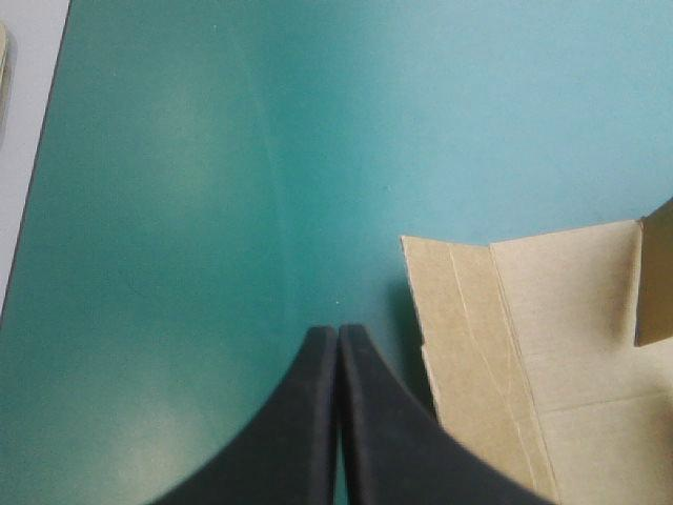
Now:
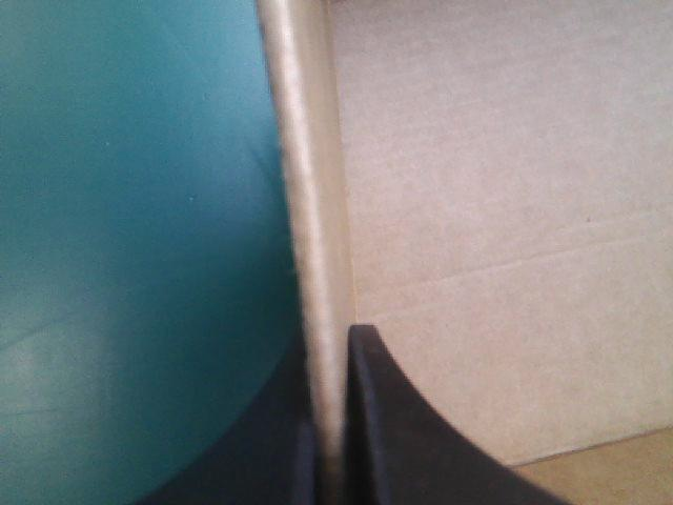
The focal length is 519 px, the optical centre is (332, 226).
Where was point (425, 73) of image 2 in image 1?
out of view
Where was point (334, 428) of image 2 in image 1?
moved
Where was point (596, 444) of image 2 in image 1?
out of view
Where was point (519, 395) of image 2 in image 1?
out of view
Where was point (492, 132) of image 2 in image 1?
out of view
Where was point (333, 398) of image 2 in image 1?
moved
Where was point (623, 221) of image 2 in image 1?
out of view
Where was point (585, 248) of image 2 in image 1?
out of view
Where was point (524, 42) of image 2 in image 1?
out of view
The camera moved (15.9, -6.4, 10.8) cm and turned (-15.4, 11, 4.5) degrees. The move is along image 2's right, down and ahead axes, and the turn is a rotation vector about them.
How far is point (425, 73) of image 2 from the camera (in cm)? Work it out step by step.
Match in image 1: out of view, so can't triangulate
Depth by eye ≈ 17.9 cm
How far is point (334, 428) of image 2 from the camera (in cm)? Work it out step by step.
Match in image 1: it moved, so can't triangulate
Depth by eye ≈ 8.5 cm
